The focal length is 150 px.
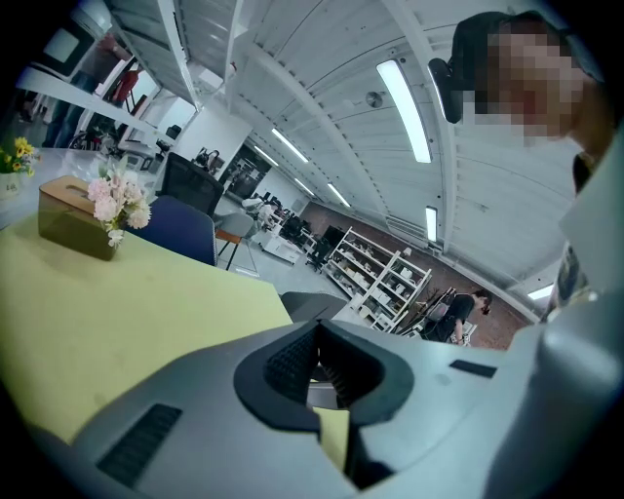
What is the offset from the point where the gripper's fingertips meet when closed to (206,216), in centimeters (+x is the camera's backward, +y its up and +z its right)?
(-51.3, 20.9, -54.3)

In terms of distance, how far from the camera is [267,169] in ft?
14.758

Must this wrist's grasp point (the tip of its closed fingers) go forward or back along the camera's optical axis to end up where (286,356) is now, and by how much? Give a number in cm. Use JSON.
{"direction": "back", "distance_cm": 4.0}

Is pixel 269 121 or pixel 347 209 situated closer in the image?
pixel 269 121

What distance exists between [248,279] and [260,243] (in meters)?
3.097

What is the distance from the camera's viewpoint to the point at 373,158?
8.219ft

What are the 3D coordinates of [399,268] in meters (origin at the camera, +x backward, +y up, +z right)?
(-3.759, -0.568, 2.368)

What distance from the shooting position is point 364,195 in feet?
13.433

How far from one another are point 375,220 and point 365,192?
1.065 m

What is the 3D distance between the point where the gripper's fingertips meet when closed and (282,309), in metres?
0.440

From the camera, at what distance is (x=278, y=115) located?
9.250ft

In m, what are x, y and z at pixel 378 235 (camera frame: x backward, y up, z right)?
(-4.375, 0.405, 2.013)

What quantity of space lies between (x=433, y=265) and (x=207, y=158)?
23.160 ft

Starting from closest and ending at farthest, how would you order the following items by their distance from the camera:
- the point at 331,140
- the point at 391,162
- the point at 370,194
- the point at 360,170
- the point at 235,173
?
the point at 391,162 < the point at 331,140 < the point at 360,170 < the point at 370,194 < the point at 235,173

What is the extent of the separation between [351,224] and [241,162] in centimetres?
422.4

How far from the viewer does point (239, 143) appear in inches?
149.60

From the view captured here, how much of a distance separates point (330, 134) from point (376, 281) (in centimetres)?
371.3

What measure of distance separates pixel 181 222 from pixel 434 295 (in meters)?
4.667

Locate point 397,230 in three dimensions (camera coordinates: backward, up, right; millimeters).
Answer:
(-4045, 533, 2477)

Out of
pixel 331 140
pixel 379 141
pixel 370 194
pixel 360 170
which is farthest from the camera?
pixel 370 194

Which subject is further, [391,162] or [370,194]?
[370,194]

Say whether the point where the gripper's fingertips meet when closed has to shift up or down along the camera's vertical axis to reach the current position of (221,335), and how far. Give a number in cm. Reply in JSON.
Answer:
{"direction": "down", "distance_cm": 13.5}

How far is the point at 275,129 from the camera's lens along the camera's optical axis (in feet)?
9.263

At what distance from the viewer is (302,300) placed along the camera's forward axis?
78.1cm

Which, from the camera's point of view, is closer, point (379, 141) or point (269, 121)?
point (379, 141)

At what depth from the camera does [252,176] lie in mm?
4407

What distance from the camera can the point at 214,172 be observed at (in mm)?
3789
